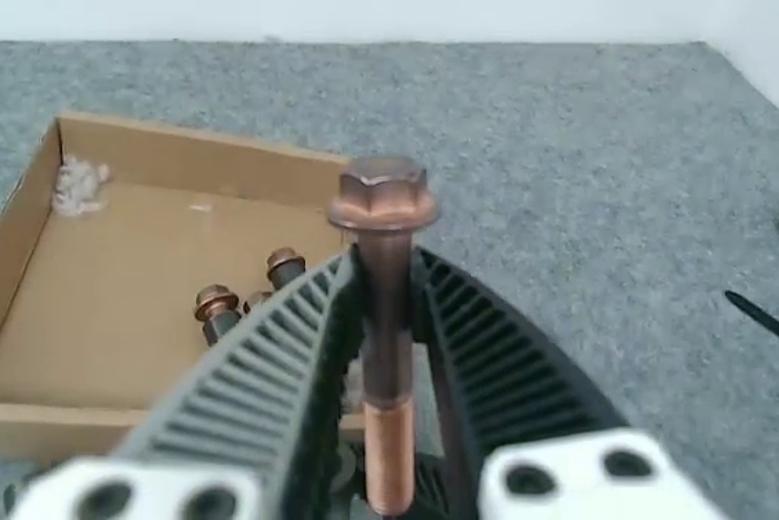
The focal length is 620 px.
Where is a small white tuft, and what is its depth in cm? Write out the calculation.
Position in the image: (78, 184)
Edges: (74, 217), (87, 160)
Size in pixels = sqrt((87 - 74)^2 + (217 - 160)^2) = 58 px
Real size ≈ 2.9 cm
Depth = focal length * real size / size in pixels = 620 * 2.9 / 58 = 31.0 cm
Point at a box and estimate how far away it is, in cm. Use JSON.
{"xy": [136, 257], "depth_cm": 30.9}
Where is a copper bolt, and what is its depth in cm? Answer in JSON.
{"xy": [384, 314], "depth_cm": 11.7}
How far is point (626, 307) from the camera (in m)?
0.39
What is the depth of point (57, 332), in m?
0.27
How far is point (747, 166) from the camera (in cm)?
55.6
